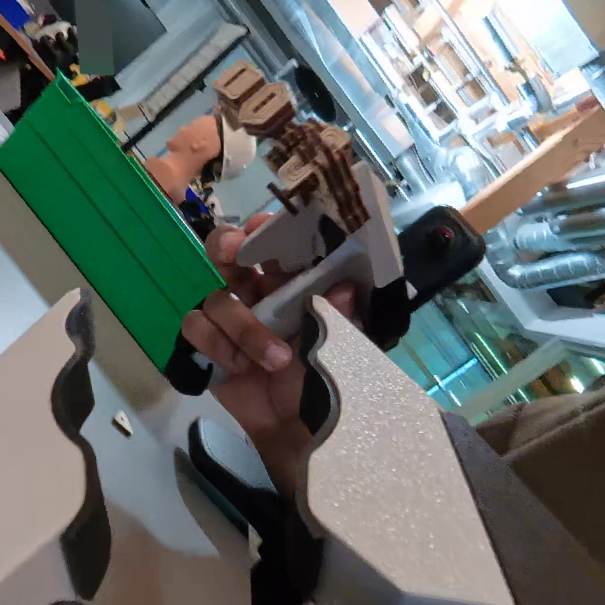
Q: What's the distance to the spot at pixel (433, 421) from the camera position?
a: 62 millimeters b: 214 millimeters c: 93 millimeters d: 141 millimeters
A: c: 93 millimeters
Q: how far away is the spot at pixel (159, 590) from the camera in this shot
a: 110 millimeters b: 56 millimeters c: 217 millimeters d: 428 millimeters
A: c: 217 millimeters
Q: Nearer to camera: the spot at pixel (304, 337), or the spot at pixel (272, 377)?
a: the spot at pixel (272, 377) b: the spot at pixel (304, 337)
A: b: the spot at pixel (304, 337)
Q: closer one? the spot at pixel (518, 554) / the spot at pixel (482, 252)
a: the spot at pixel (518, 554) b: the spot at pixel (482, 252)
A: a: the spot at pixel (518, 554)
